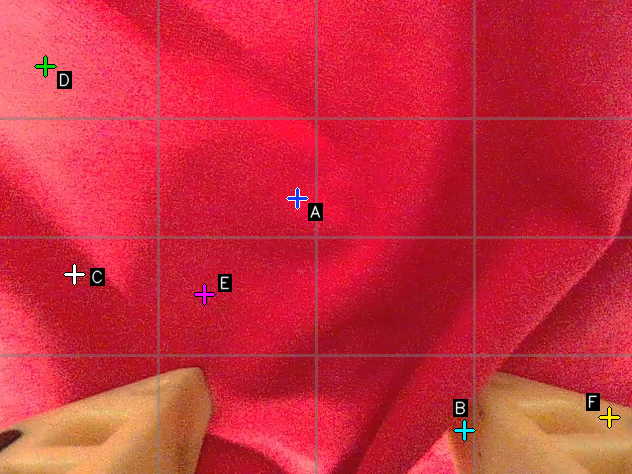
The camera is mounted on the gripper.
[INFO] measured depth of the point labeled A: 8 centimetres
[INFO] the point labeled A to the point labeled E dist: 3 centimetres
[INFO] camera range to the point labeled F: 6 centimetres
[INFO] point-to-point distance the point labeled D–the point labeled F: 12 centimetres
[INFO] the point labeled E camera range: 9 centimetres
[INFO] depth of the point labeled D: 7 centimetres
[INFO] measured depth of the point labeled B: 8 centimetres
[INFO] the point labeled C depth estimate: 9 centimetres
